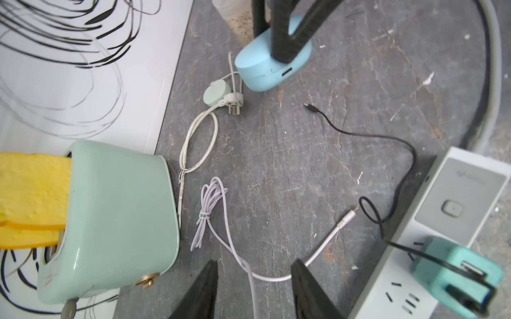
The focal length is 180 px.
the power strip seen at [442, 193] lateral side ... Right.
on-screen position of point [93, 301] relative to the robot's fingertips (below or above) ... Below.
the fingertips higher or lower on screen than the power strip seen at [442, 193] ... Lower.
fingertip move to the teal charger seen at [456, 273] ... 14 cm right / 3 cm down / 1 cm forward.
